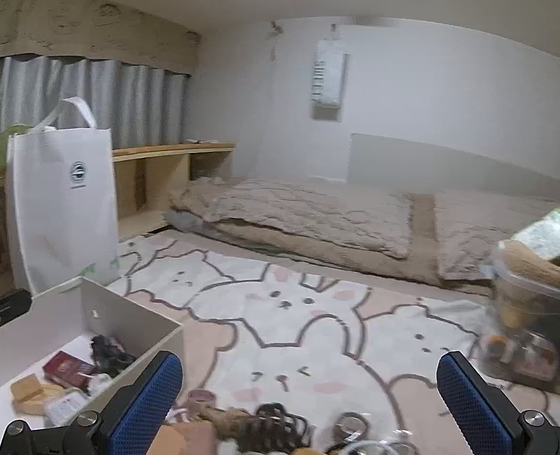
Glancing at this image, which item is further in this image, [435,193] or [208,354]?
[435,193]

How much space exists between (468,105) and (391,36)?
0.434m

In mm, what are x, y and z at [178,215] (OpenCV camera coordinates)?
(-375, -50, 1069)

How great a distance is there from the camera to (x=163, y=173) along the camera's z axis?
1185mm

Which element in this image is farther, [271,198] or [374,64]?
[374,64]

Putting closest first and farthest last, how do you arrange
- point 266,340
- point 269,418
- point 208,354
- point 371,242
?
point 269,418 → point 208,354 → point 266,340 → point 371,242

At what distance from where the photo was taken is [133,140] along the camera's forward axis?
3.973ft

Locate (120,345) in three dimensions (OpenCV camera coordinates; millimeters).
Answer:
(-281, 192, 440)

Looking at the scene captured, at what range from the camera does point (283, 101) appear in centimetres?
129.8

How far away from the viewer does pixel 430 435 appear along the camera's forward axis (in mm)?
301

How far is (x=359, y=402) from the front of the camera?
37.8 cm

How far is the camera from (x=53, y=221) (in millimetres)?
474

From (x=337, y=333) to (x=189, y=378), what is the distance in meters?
0.292

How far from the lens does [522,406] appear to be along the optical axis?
12.24 inches

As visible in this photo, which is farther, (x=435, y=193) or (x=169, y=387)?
(x=435, y=193)

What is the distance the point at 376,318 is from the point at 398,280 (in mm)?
253

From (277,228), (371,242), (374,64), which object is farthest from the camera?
(374,64)

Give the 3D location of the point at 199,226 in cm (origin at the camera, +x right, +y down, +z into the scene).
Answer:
(-27.9, -0.8, 101.9)

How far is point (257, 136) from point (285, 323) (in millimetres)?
1027

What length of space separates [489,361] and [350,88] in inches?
44.48

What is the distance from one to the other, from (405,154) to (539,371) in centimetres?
97.5

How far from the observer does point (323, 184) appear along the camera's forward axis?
1.165 meters

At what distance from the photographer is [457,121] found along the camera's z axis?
1.026m
